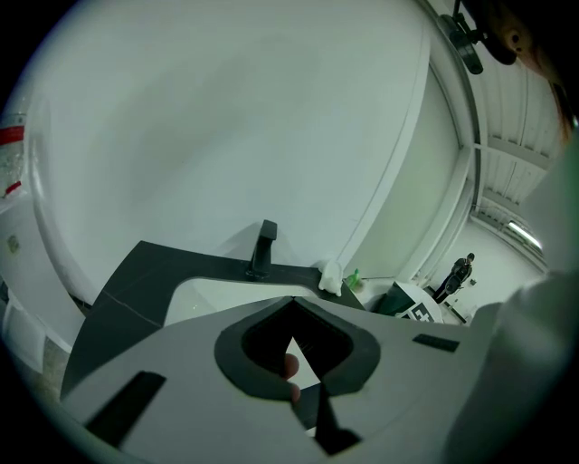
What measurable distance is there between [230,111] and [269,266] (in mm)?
384

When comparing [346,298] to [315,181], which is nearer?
[315,181]

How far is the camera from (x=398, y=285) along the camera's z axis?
3.337 feet

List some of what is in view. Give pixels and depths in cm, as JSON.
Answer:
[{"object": "faucet", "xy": [263, 246], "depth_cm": 37.1}]

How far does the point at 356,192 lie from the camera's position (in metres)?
0.471

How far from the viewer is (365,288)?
3.768ft

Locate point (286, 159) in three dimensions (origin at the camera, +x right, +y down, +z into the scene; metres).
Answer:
(-0.011, -0.194, 0.344)

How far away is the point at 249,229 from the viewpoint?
1.362 ft

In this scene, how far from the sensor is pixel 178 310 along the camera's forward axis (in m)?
0.237

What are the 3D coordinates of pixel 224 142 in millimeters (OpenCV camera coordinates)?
(-158, -211, 276)

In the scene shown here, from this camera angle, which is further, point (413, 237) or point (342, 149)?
point (413, 237)

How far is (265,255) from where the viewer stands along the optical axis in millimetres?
351

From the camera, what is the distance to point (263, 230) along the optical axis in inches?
13.31

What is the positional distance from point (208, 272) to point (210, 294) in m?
0.063

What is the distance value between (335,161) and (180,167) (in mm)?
433

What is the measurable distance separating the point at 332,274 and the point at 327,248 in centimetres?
10.9

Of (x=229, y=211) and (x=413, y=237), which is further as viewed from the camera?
(x=413, y=237)

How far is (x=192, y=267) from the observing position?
34.2 cm
